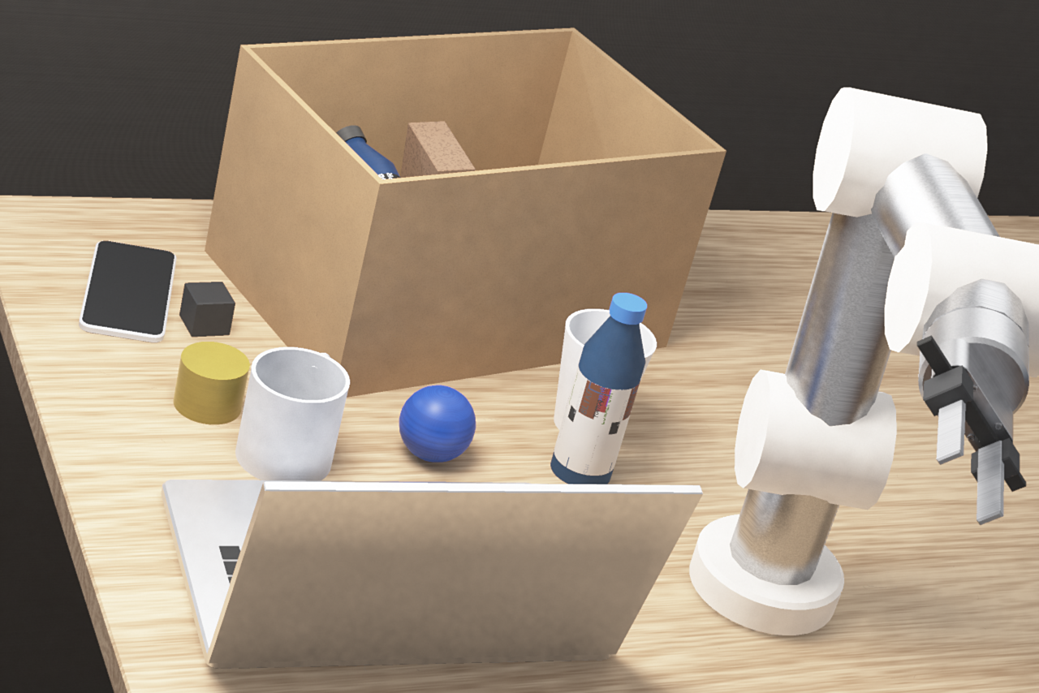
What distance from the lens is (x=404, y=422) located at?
6.205 ft

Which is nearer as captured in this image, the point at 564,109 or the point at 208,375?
the point at 208,375

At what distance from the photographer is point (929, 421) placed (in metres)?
2.174

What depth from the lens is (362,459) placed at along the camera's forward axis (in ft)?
6.227

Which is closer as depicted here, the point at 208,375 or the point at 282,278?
the point at 208,375

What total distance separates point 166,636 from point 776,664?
491mm

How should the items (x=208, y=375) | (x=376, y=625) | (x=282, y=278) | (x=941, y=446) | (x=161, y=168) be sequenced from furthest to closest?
(x=161, y=168) > (x=282, y=278) > (x=208, y=375) > (x=376, y=625) > (x=941, y=446)

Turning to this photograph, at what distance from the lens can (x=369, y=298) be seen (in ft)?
6.308

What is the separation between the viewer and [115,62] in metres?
2.363

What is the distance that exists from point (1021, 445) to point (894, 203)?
2.006 feet

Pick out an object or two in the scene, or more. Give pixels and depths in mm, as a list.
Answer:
- phone (128,291): 2027 mm
- cylinder (211,383): 1869 mm

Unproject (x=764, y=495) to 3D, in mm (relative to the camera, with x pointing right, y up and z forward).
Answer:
(198, -121, 1792)

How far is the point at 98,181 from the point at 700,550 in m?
0.926

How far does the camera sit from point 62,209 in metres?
2.143

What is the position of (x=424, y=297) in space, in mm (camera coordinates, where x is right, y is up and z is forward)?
(-84, 43, 1959)

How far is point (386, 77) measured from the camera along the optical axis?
7.000 feet

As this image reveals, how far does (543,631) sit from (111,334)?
20.73 inches

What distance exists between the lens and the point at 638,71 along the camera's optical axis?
261.1 centimetres
